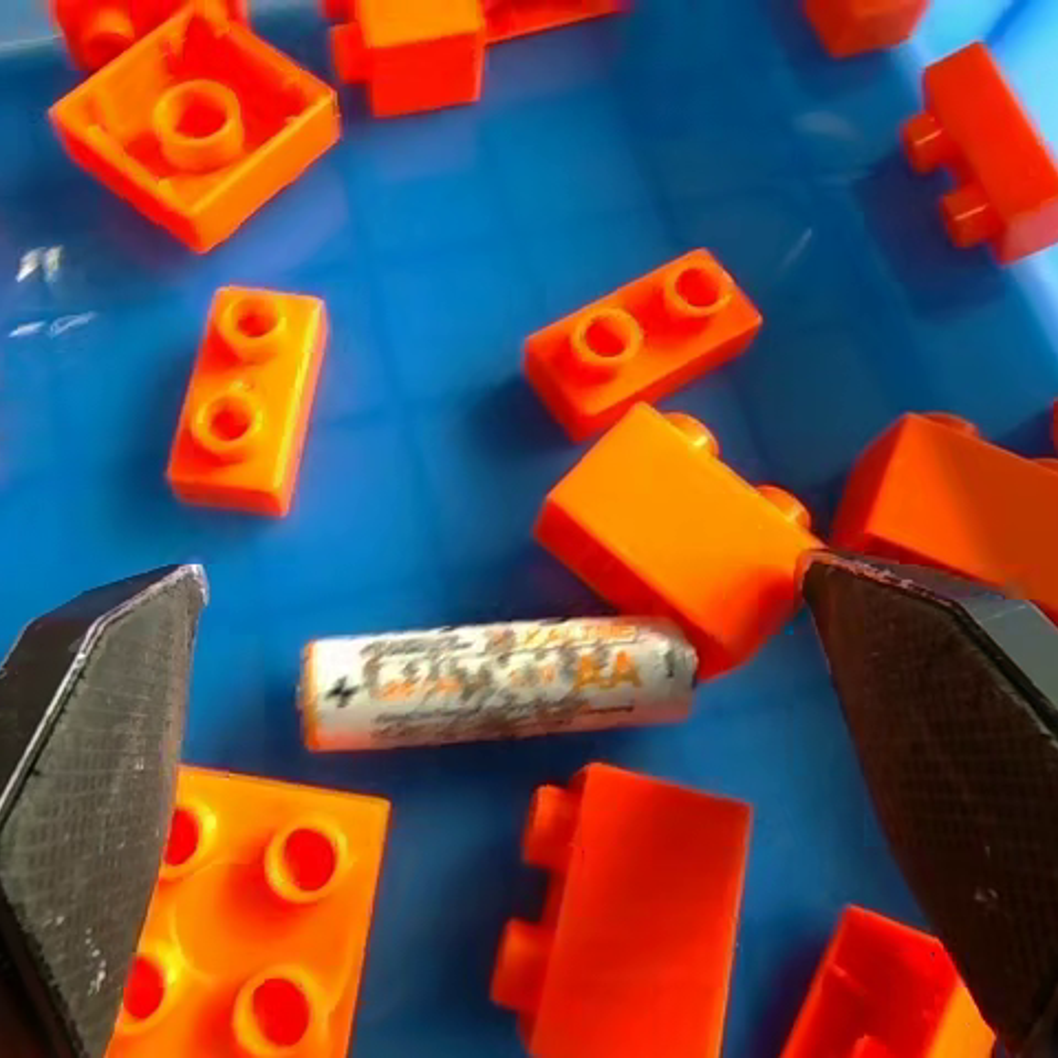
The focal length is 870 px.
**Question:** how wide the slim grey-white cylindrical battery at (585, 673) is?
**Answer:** It measures about 1.3 centimetres.

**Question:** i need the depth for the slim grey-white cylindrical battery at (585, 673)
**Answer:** It's roughly 10.0 centimetres from the lens.

